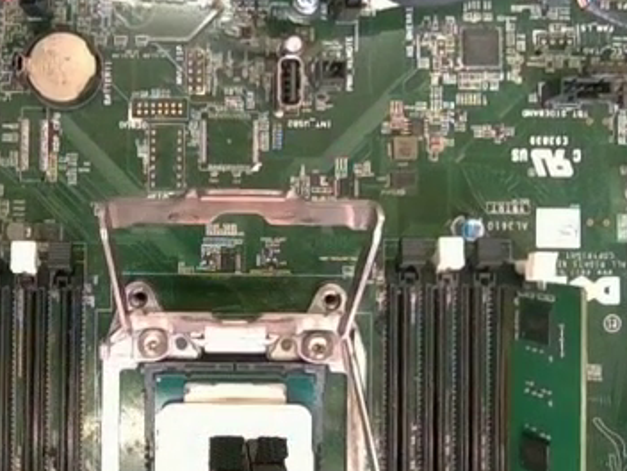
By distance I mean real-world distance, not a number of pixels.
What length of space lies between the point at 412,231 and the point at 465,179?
22 millimetres

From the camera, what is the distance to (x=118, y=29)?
7.82 inches

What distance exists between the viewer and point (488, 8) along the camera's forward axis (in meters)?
0.214

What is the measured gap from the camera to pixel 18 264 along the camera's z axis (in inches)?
7.06

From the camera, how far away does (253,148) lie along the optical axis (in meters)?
0.205

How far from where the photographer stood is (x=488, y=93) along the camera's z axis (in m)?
0.214

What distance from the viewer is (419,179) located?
21.2cm

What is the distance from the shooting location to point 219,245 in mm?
204

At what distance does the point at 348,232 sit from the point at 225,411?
0.199ft

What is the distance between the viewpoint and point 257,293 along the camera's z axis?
0.674 feet

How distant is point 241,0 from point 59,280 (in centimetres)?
9.6

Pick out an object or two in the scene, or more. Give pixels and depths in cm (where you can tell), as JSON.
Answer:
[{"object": "cpu cover", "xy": [239, 204]}, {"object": "green board", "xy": [444, 116], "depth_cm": 21.2}]

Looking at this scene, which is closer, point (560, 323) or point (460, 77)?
point (560, 323)

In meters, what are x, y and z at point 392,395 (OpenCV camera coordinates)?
(0.022, 0.045, 0.210)

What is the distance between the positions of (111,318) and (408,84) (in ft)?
0.360

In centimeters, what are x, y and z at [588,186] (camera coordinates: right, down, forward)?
(7.9, -1.5, 21.9)
